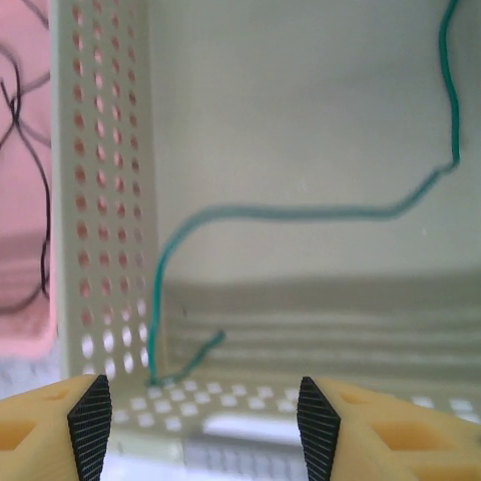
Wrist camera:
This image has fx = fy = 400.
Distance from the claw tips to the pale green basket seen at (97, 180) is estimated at 6.2 in.
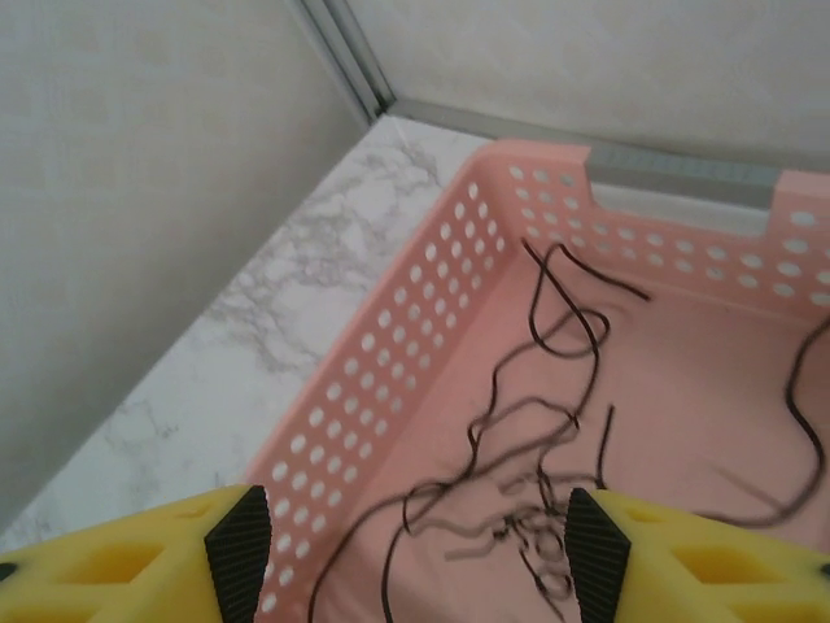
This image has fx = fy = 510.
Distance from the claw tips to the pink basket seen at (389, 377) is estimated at 7.2 in.
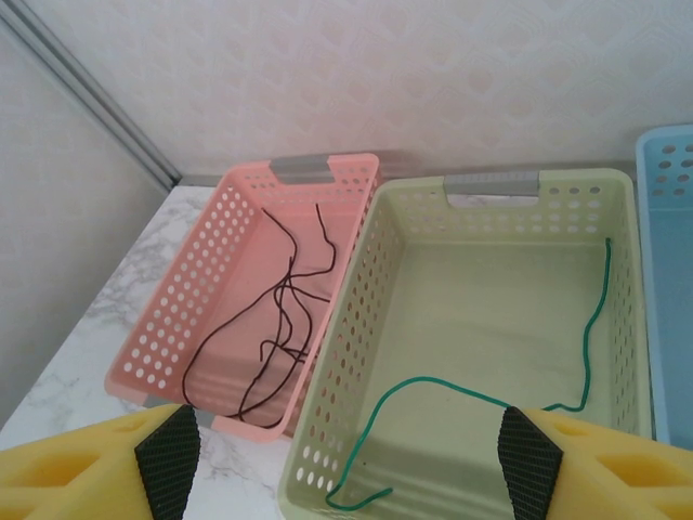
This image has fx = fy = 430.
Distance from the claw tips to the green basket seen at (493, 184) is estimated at 12.5 in.
